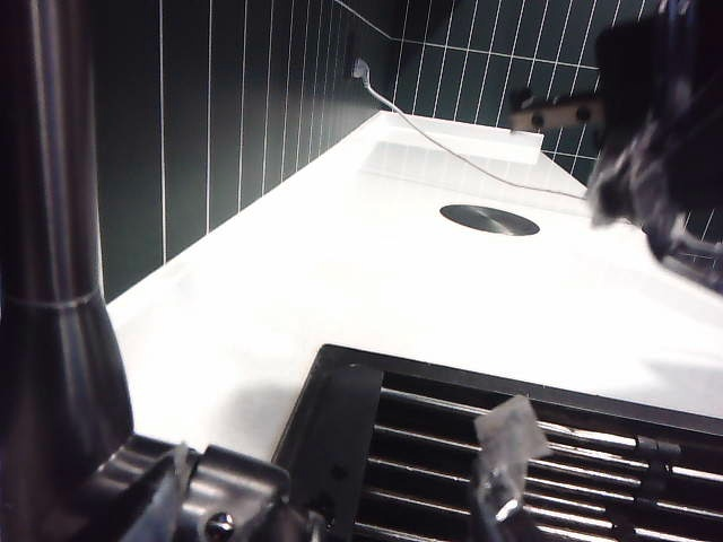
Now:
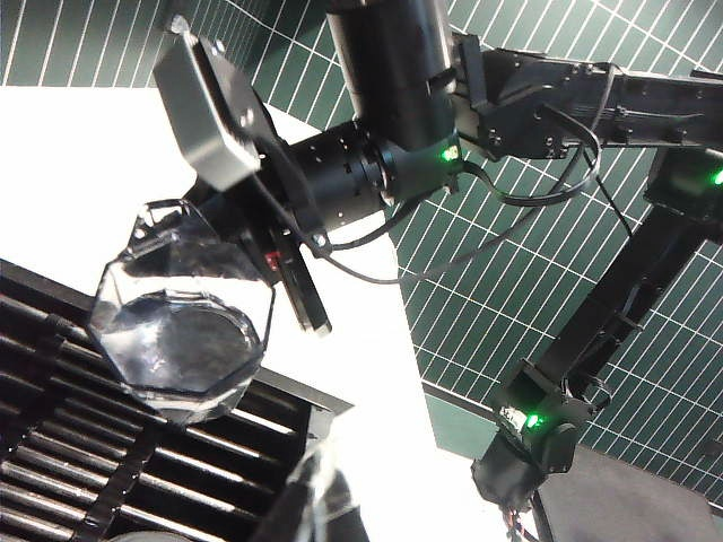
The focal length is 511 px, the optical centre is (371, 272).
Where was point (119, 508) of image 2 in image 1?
out of view
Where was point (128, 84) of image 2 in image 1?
[334, 141]
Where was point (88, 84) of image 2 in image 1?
[316, 154]
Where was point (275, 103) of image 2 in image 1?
[420, 111]
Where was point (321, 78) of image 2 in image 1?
[460, 70]
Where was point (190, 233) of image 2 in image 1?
out of view
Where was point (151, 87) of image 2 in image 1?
[344, 137]
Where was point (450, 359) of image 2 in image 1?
hidden
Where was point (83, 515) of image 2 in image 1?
out of view
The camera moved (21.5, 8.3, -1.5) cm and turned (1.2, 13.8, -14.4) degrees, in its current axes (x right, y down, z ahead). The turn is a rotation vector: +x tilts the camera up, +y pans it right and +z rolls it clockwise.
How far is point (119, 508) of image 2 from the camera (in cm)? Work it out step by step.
Match in image 1: out of view, so can't triangulate
Depth ≈ 35.0 cm
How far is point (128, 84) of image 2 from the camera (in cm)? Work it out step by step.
Match in image 1: (334, 141)
Lens distortion: small
Corrected for the turn = (334, 141) rotated by (-1.2, -13.8, 14.4) degrees = (242, 126)
Shift in x = 242 - 128 = 114 px
Pixels from centre = 242 - 371 = -129 px
Depth = (focal length * move right - pixels from centre * move ahead) / shift = (511 * 21.5 - (-129) * (-1.5)) / 114 = (10986.5 - 193.5) / 114 = 10793 / 114 = 94.7 cm
